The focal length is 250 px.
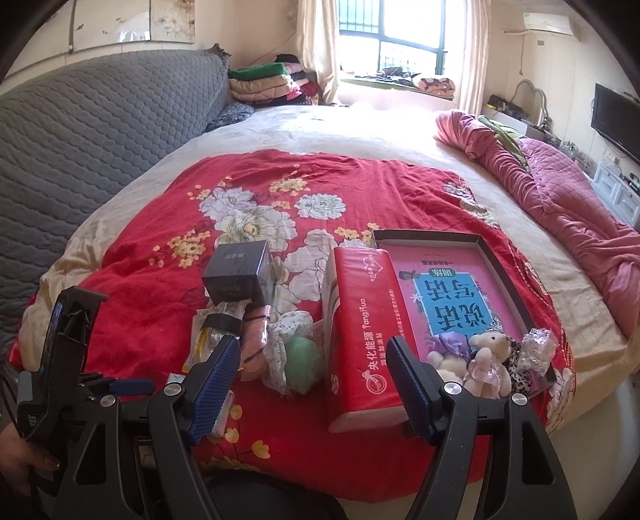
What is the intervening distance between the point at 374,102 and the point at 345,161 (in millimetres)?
2395

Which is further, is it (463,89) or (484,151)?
(463,89)

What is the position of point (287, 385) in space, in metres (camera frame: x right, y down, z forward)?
(-0.027, 0.104, 0.215)

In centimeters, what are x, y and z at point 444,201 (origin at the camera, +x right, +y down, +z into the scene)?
(29.3, -16.6, 48.9)

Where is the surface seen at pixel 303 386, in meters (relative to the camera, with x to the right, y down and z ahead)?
(-0.012, 0.109, 0.224)

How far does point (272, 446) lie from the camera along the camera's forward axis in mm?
196

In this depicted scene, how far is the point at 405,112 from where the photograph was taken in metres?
2.313

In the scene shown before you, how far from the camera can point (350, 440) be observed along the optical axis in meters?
0.205

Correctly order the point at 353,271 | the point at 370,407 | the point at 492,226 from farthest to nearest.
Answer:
the point at 492,226, the point at 353,271, the point at 370,407

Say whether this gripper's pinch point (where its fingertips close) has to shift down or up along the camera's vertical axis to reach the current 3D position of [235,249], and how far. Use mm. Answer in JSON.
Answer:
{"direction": "up", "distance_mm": 70}

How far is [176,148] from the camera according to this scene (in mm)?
928

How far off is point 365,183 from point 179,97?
1.092 metres

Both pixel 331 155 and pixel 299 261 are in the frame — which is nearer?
pixel 299 261

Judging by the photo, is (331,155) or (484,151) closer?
(331,155)

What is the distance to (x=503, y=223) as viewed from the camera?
19.46 inches

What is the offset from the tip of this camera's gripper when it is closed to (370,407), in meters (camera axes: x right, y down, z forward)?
(0.038, 0.057, 0.025)

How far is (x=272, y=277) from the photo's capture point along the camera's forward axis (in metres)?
0.347

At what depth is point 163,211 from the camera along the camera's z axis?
486mm

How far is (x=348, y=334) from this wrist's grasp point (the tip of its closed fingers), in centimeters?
7.4

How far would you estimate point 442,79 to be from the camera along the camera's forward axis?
1.947 metres

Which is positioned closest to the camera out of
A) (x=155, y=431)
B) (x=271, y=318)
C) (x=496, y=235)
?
(x=155, y=431)

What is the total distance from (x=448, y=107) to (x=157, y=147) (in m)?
3.030

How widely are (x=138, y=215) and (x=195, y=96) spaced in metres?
1.047

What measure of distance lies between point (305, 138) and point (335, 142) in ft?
0.404

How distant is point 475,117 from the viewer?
0.845 metres

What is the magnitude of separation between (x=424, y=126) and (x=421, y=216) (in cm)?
111.7

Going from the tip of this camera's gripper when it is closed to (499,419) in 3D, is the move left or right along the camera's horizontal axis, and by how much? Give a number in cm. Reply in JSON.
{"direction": "right", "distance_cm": 6.5}
